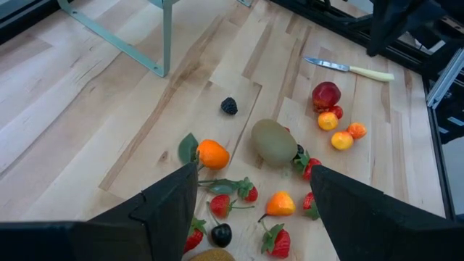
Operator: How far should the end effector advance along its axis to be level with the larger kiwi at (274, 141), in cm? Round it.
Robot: 20 cm.
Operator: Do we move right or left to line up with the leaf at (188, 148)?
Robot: Left.
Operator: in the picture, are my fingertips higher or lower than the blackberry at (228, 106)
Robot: Lower.
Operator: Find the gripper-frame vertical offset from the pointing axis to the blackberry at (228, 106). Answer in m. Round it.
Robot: 0.03 m down.
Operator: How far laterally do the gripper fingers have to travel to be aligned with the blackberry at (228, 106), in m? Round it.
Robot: 0.02 m to the left.
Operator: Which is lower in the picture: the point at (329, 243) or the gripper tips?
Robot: The point at (329, 243).
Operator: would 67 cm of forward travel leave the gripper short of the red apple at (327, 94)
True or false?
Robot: False.
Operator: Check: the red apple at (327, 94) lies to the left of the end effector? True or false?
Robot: False.
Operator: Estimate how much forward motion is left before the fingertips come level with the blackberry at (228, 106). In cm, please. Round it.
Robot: 25 cm.
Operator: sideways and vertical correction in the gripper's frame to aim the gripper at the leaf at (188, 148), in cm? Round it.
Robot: 7 cm to the left, 7 cm down.
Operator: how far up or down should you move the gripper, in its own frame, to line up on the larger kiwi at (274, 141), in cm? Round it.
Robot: 6 cm down.
